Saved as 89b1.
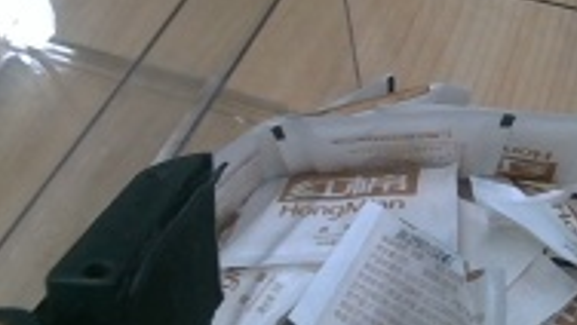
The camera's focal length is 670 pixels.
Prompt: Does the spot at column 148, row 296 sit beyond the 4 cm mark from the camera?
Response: Yes.

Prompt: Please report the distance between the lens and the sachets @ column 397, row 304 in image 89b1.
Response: 15.8 cm.

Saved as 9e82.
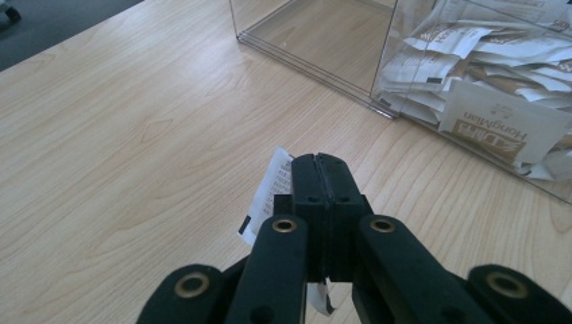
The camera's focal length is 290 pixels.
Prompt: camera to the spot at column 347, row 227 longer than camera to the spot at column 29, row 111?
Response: No.

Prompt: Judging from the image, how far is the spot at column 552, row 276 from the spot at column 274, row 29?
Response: 30.9 cm.

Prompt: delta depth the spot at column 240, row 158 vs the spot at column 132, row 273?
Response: 4.7 cm.

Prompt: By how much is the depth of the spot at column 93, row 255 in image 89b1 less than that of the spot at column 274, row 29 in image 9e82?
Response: 24.3 cm.

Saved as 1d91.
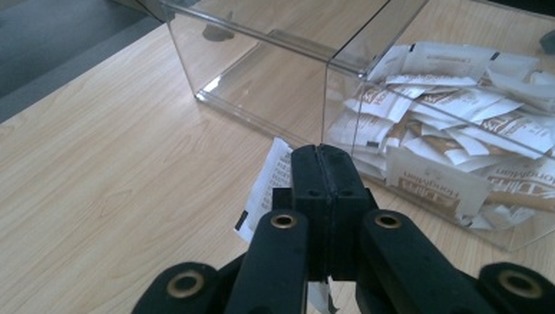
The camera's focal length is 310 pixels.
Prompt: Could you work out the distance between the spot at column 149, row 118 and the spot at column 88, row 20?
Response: 169.2 cm.

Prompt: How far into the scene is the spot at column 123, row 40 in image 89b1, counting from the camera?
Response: 30.7 cm.

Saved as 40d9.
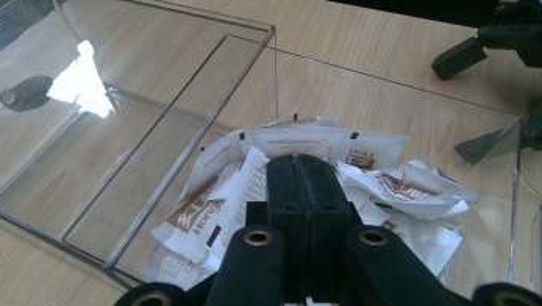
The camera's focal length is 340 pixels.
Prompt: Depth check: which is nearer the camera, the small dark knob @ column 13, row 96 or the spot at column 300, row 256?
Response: The spot at column 300, row 256.

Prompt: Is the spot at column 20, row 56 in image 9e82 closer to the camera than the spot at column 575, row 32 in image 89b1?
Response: No.

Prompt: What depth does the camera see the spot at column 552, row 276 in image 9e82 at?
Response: 17.5 cm.

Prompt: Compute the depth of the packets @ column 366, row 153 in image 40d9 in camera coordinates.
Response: 20.8 cm.

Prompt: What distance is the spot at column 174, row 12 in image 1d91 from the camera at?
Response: 24.9 cm.

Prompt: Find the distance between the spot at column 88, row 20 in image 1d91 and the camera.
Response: 162.1 cm.

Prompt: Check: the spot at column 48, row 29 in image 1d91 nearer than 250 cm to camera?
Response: Yes.

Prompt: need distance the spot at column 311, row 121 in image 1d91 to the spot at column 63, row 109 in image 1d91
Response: 27.7 cm.

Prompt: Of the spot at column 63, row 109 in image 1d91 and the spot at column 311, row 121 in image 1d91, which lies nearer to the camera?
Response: The spot at column 311, row 121 in image 1d91.

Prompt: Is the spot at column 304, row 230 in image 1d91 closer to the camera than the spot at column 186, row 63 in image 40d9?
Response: Yes.

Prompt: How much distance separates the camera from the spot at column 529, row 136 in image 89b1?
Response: 18.5 cm.

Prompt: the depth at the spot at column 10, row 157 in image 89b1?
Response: 30.1 cm.

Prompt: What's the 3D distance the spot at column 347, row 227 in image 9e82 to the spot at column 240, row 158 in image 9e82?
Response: 15.5 cm.

